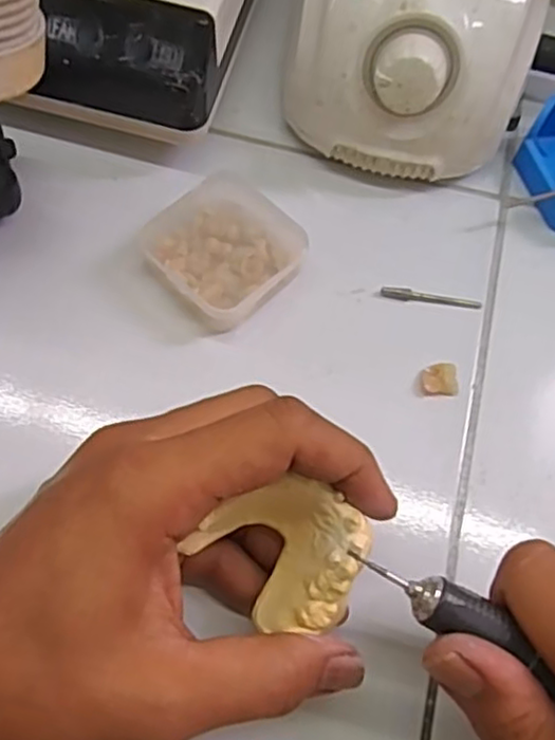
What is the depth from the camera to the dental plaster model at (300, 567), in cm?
22.9
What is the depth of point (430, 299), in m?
0.306
